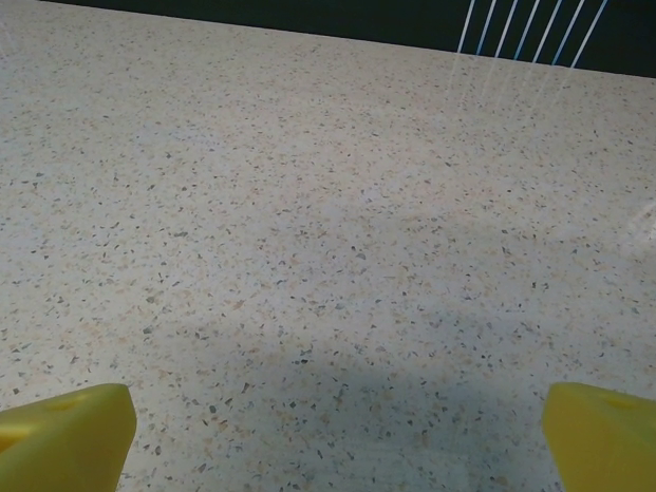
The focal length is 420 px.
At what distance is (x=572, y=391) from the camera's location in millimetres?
83

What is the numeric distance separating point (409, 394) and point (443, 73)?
0.306 metres

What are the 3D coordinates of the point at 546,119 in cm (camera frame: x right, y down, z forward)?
(17.8, -10.3, 33.4)

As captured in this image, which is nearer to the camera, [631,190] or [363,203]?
[363,203]

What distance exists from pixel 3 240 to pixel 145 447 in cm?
14.7

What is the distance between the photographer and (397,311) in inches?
8.10

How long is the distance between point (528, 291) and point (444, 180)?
0.095m

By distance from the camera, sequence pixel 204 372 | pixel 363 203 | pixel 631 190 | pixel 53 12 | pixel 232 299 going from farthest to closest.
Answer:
pixel 53 12 > pixel 631 190 > pixel 363 203 > pixel 232 299 > pixel 204 372

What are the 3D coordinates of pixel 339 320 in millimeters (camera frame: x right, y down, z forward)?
(6, 36, 201)

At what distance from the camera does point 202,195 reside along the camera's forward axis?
0.254m

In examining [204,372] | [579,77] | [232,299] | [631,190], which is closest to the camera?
[204,372]

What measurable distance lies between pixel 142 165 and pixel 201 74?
0.125 m

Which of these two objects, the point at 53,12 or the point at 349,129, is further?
the point at 53,12

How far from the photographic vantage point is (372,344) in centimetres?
19.3

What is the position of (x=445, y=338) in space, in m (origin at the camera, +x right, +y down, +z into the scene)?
(0.056, 0.044, 0.197)

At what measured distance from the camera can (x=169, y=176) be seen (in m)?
0.264

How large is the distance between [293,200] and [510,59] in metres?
0.294

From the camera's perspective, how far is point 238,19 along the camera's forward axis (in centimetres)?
41.9

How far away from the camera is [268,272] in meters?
0.218

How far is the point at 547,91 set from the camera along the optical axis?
0.365 metres

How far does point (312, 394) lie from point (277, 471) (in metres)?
0.033

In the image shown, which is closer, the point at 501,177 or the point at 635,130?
the point at 501,177

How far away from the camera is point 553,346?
0.646ft
